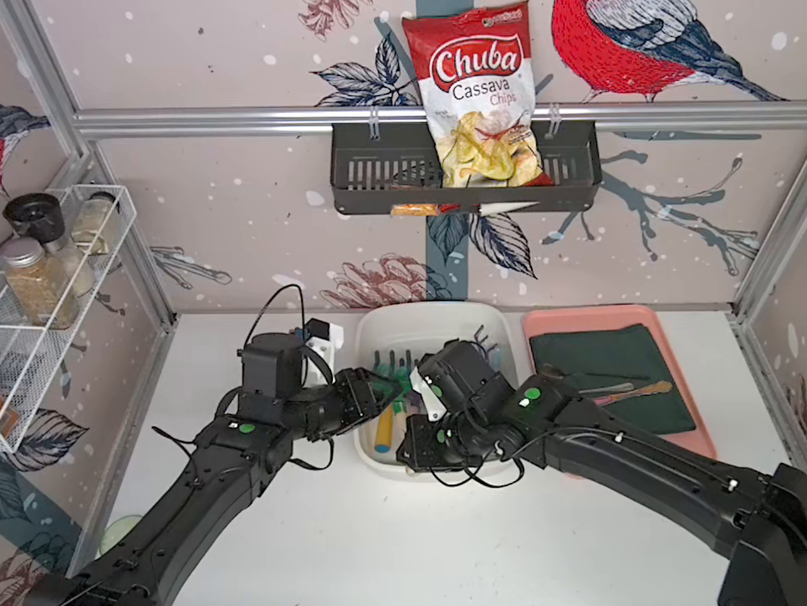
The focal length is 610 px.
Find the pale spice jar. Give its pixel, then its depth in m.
(94, 221), 0.869 m
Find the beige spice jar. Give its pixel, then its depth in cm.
(38, 280), 72.5 cm
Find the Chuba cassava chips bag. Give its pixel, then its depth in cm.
(475, 67), 82.9 cm
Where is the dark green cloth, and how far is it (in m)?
(613, 351), 1.158 m
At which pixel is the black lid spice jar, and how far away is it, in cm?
(38, 217), 74.0 cm
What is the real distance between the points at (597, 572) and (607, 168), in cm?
67.6
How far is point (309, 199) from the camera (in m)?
1.102
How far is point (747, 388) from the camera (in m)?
1.114
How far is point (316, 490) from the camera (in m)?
0.978
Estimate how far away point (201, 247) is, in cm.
117.8
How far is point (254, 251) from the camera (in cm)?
117.7
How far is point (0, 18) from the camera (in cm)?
81.1
